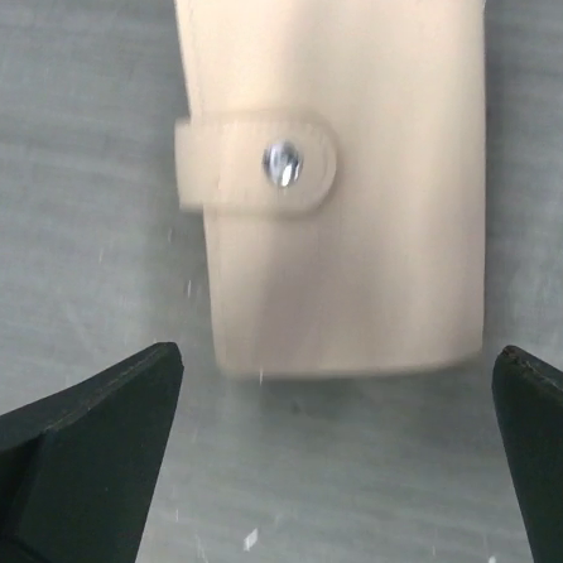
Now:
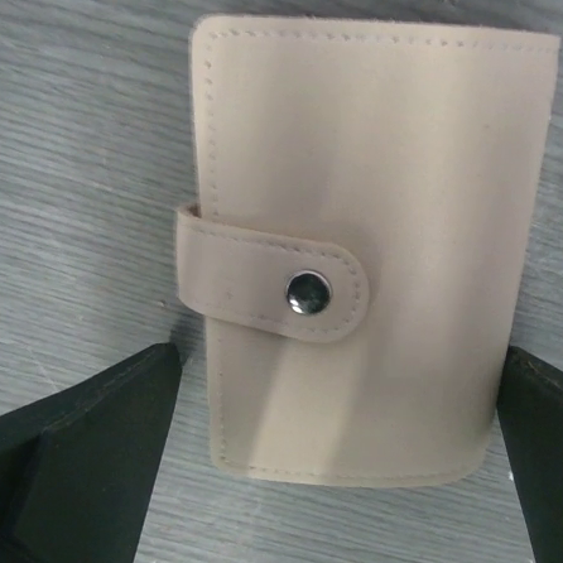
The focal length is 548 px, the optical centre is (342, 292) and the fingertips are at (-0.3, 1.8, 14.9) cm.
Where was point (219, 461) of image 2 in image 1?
[226, 366]
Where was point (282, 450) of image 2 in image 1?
[280, 344]
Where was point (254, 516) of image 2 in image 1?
[270, 454]
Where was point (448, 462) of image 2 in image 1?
[448, 352]
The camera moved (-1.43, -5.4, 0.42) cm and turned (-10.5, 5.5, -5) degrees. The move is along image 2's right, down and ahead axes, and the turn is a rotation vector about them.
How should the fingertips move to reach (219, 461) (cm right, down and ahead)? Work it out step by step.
In image 1: (226, 366)
Lens distortion: small
Without the rotation = (226, 366) rotated by (10.5, -5.5, 5) degrees = (169, 253)
Disparity in y = 253 - 461 = -208 px
Pixels from centre = 253 - 292 = -39 px
Depth = (focal length * move down - pixels from centre * move ahead) / disparity = (548 * (-5.4) - (-39) * 0.42) / (-208) = (-2959.2 - (-16.38)) / (-208) = -2942.82 / (-208) = 14.1 cm
Right of the camera = (x - centre x) * depth / focal length = (219 - 342) * 14.1 / 548 = -3.2 cm
Down from the camera = (y - centre y) * depth / focal length = (461 - 292) * 14.1 / 548 = 4.3 cm
Offset = (right, down, depth) - fingertips = (-3.2, 4.3, 14.1) - (-0.3, 1.8, 14.9) = (-2.9, 2.5, -0.8) cm
Between the fingers? maybe
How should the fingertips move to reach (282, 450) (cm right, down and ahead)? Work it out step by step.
In image 1: (280, 344)
Lens distortion: small
Without the rotation = (280, 344) rotated by (10.5, -5.5, 5) degrees = (226, 235)
Disparity in y = 235 - 450 = -215 px
Pixels from centre = 235 - 292 = -57 px
Depth = (focal length * move down - pixels from centre * move ahead) / disparity = (548 * (-5.4) - (-57) * 0.42) / (-215) = (-2959.2 - (-23.94)) / (-215) = -2935.26 / (-215) = 13.7 cm
Right of the camera = (x - centre x) * depth / focal length = (282 - 342) * 13.7 / 548 = -1.5 cm
Down from the camera = (y - centre y) * depth / focal length = (450 - 292) * 13.7 / 548 = 3.9 cm
Offset = (right, down, depth) - fingertips = (-1.5, 3.9, 13.7) - (-0.3, 1.8, 14.9) = (-1.2, 2.1, -1.2) cm
Between the fingers? yes
